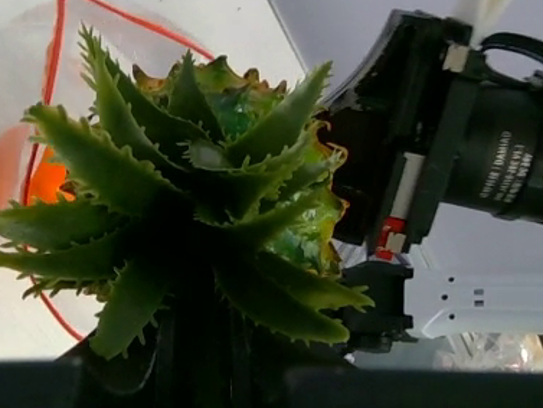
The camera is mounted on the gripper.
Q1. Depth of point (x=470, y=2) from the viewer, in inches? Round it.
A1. 9 inches

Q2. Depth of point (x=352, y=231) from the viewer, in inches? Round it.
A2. 10 inches

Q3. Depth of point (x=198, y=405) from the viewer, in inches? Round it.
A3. 4 inches

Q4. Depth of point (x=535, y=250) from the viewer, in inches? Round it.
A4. 33 inches

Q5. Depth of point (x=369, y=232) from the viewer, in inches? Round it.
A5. 10 inches

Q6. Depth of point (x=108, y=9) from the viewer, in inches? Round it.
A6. 21 inches

